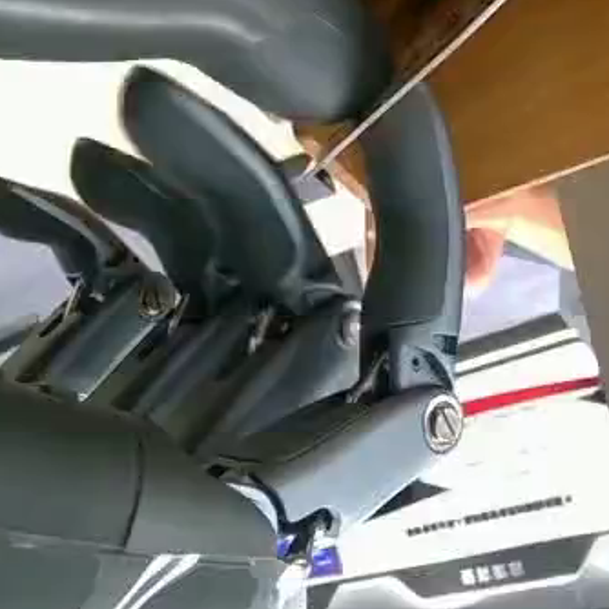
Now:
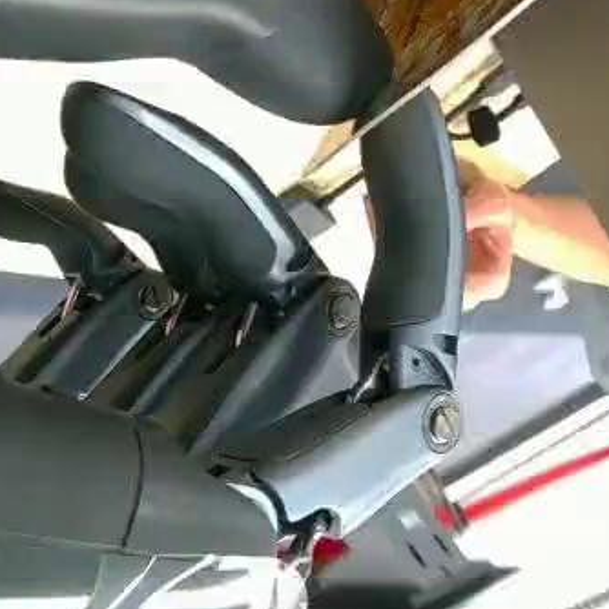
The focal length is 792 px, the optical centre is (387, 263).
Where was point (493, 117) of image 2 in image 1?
hidden
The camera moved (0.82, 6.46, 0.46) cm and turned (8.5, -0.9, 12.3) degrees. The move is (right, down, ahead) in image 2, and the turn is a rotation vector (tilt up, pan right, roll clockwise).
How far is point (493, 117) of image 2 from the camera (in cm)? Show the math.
Match in image 1: hidden, so can't triangulate
Depth ~ 49.2 cm
